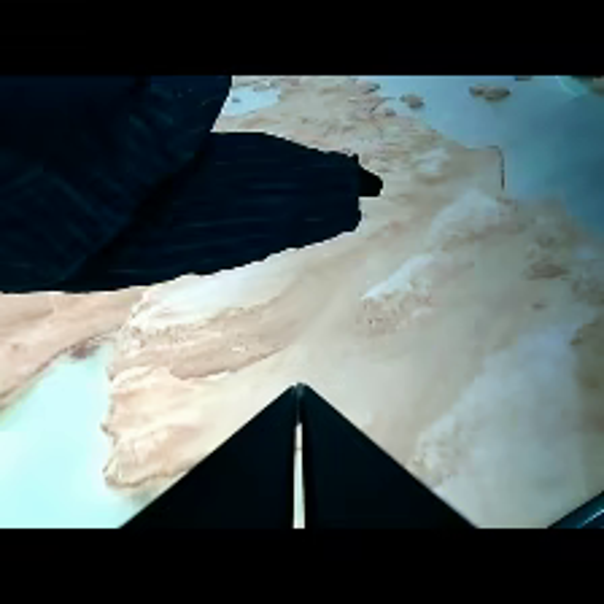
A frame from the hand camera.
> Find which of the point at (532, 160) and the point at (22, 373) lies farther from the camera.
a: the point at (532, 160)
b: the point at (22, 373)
a
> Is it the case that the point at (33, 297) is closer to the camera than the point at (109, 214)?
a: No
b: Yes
a
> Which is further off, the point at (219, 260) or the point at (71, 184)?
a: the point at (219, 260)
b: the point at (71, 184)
a
